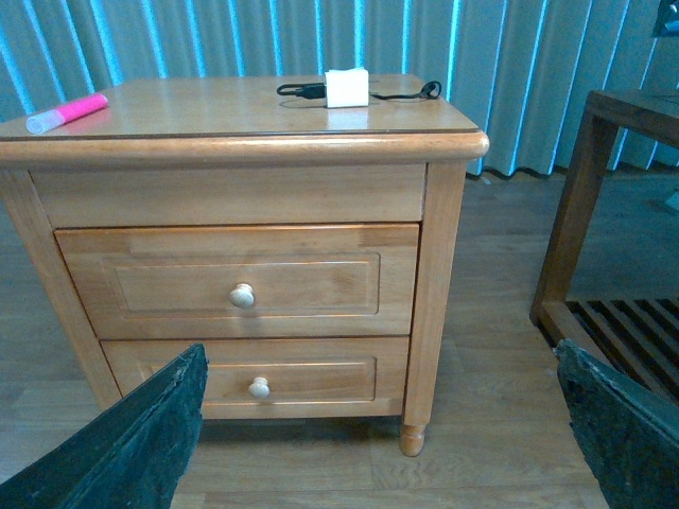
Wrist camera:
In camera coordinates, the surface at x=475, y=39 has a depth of 133.0 cm.
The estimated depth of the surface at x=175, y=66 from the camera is 138.1 cm.
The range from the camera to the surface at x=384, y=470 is 63.2 cm.
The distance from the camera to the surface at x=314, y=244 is 43.6 cm.
